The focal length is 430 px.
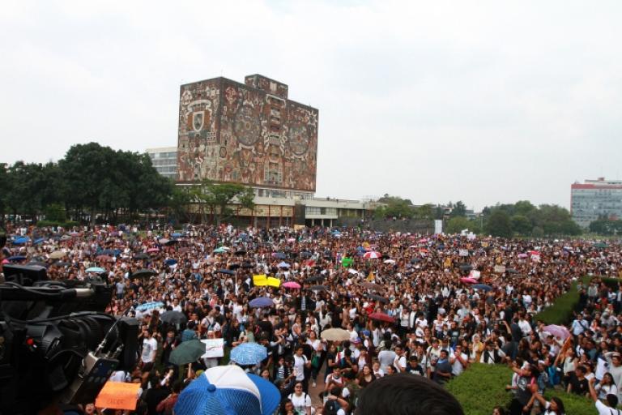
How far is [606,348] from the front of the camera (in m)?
8.33

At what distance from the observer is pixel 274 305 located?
38.9 feet

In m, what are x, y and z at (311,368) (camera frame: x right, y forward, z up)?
(0.01, 8.68, -3.24)

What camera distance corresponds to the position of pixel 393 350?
848cm

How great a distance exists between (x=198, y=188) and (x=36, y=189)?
15.9 m

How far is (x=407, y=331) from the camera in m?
11.0

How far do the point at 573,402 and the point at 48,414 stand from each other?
7113 millimetres

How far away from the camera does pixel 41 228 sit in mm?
31469

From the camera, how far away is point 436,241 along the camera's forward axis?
1330 inches

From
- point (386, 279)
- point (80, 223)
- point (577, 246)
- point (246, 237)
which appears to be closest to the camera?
point (386, 279)

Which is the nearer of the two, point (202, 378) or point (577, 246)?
point (202, 378)

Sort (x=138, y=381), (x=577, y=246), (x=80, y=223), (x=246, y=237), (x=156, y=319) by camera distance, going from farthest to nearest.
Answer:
1. (x=80, y=223)
2. (x=577, y=246)
3. (x=246, y=237)
4. (x=156, y=319)
5. (x=138, y=381)

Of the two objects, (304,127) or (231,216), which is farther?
(304,127)

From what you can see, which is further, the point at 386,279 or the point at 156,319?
the point at 386,279

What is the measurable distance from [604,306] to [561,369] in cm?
758

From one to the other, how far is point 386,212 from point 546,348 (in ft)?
214

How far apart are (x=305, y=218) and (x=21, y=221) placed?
36.8 meters

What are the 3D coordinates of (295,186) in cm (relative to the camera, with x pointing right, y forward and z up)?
(-245, 6688, 321)

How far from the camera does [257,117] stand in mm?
59812

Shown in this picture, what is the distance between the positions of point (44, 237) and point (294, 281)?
18.0 m

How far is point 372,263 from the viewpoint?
71.9 ft

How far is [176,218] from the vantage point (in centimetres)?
5219

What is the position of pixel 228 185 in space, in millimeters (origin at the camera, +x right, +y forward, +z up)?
(-9529, 49875, 2582)
